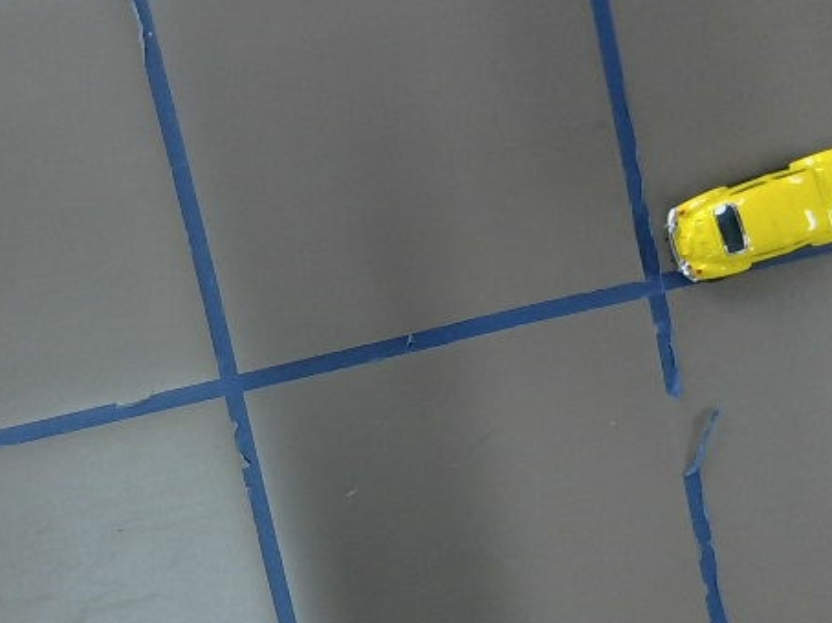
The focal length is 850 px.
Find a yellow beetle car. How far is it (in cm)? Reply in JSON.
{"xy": [812, 204], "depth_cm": 43.8}
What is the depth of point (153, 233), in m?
0.463
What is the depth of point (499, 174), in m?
0.467
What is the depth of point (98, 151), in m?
0.459
